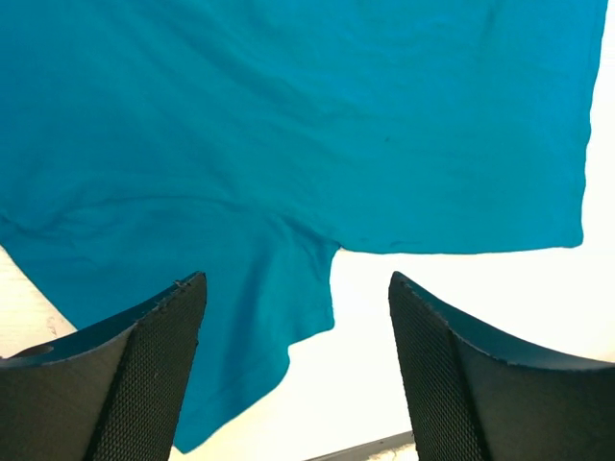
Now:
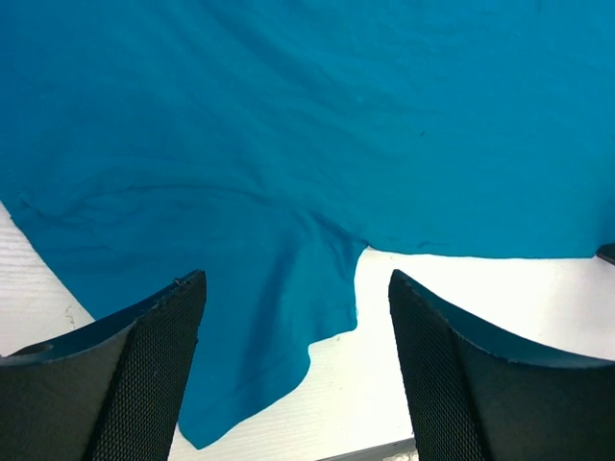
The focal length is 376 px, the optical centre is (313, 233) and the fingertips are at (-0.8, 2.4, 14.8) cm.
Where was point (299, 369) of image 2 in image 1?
[279, 369]
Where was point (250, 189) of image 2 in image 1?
[223, 198]
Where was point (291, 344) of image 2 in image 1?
[270, 345]
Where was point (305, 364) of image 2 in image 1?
[284, 364]
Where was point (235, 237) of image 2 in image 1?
[212, 244]
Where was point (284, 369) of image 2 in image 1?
[264, 369]
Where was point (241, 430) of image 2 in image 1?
[225, 432]
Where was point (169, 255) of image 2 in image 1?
[147, 265]
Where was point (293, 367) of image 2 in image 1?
[273, 367]
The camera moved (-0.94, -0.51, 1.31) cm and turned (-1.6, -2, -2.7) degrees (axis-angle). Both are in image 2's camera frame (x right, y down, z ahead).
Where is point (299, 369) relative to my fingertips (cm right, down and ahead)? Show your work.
Match in image 1: (279, 369)
Lens distortion: small
Without the rotation = (279, 369) rotated by (1.6, 2, 2.7) degrees = (286, 355)
Parallax in y = 355 − 369 = -14 px
Pixels from centre = 355 − 233 = 122 px
Depth = (focal length × move down − pixels from centre × move ahead) / parallax = (376 × (-0.51) − 122 × 1.31) / (-14) = (-191.76 − 159.82) / (-14) = -351.58 / (-14) = 25.1 cm
Right of the camera = (x − centre x) × depth / focal length = (299 − 313) × 25.1 / 376 = -0.9 cm
Down from the camera = (y − centre y) × depth / focal length = (369 − 233) × 25.1 / 376 = 9.1 cm
From the fingertips = (right, down, depth) − fingertips = (-0.9, 9.1, 25.1) − (-0.8, 2.4, 14.8) = (-0.1, 6.7, 10.3) cm
Would closing now pinch that exact spot? no
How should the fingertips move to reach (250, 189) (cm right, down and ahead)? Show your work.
Match in image 1: (223, 198)
Lens distortion: small, but there's too little parallax to triangulate reliably
Estimated depth ≈ 23.3 cm
Right of the camera = (x − centre x) × depth / focal length = (250 − 313) × 23.3 / 376 = -3.9 cm
Down from the camera = (y − centre y) × depth / focal length = (189 − 233) × 23.3 / 376 = -2.7 cm
From the fingertips = (right, down, depth) − fingertips = (-3.9, -2.7, 23.3) − (-0.8, 2.4, 14.8) = (-3.1, -5.1, 8.5) cm
Would closing now pinch that exact spot? no
